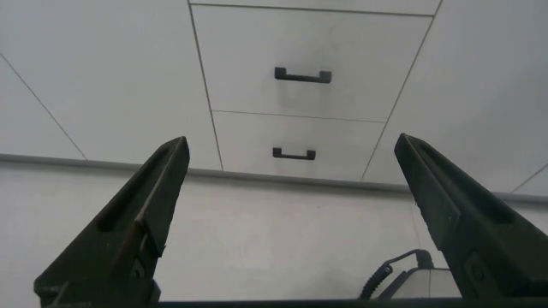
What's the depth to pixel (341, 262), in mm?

697 millimeters from the camera.

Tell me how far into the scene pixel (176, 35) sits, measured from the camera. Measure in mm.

Its depth is about 444 millimeters.

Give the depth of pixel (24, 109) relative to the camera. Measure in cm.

Around 60.6 centimeters.

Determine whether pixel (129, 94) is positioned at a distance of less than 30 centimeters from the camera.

no

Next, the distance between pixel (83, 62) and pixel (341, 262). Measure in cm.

roughly 69.6 centimeters

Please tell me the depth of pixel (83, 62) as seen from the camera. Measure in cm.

About 49.7 centimeters from the camera.

